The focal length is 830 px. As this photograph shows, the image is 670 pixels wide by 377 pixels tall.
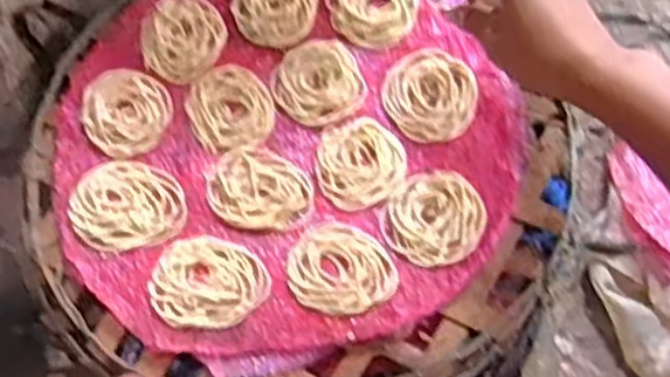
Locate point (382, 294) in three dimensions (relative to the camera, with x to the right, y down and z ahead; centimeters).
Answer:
(3.3, 7.3, 57.4)

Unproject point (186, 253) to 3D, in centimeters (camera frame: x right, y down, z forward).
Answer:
(-10.5, 4.6, 58.4)

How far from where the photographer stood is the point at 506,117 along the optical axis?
633 millimetres

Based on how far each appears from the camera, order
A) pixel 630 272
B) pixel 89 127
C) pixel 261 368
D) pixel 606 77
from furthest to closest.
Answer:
pixel 630 272, pixel 89 127, pixel 261 368, pixel 606 77

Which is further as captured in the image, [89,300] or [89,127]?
[89,127]

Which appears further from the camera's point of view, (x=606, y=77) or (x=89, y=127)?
(x=89, y=127)

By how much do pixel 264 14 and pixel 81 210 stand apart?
0.719ft

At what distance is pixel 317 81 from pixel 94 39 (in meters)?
0.19

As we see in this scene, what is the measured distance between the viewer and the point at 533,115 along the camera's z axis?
645mm

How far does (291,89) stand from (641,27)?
379mm

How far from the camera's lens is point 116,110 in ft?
2.11

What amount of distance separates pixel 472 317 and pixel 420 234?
68 millimetres

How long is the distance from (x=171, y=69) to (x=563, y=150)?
309 mm

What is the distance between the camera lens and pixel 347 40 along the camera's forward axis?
67.1 centimetres

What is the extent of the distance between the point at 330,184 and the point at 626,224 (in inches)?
10.46

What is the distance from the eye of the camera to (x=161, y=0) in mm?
684

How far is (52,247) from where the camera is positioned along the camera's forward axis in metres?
0.59

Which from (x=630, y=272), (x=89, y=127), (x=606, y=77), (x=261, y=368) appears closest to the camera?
(x=606, y=77)

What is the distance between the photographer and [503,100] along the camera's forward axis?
637 mm

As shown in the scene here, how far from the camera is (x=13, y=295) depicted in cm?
69.6

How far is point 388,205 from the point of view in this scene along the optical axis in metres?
0.61

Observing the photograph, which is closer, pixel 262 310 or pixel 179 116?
pixel 262 310

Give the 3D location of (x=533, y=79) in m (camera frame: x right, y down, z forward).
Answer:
(0.128, -0.071, 0.546)
